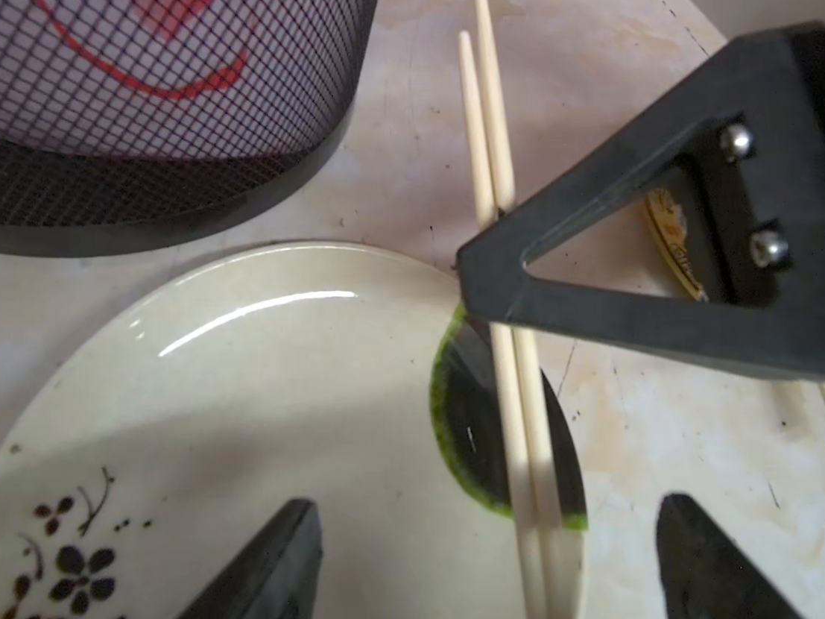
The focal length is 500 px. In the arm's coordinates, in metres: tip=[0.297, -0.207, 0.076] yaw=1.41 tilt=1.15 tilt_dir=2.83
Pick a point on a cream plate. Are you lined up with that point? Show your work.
Cream plate: pixel (267, 387)
Spot straight below the gripper: (415, 564)
Gap right in the image ≈ -0.049 m
Gap up in the image ≈ 0.042 m
Image right, in the arm's axes = (cos(yaw), sin(yaw)) = (cos(1.41), sin(1.41)) = (0.160, 0.987)
Image up, in the arm's axes = (-sin(yaw), cos(yaw)) = (-0.987, 0.160)
Move = gap right × image right + gap up × image up = -0.049 × (0.160, 0.987) + 0.042 × (-0.987, 0.160) = (-0.049, -0.042) m
New position = tip + move = (0.297, -0.207) + (-0.049, -0.042) = (0.248, -0.249) m
Length of the move = √((-0.049)² + (-0.042)²) = 0.065 m
Lined up (within 0.02 m)? 0.065 ≥ 0.02, so no
